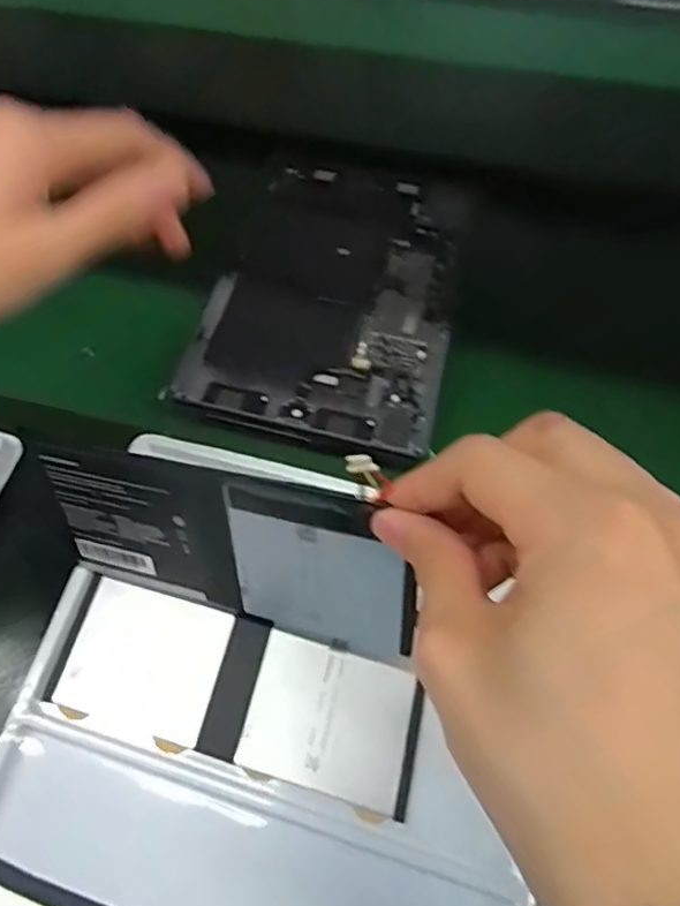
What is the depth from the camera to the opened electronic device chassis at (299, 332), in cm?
46.5
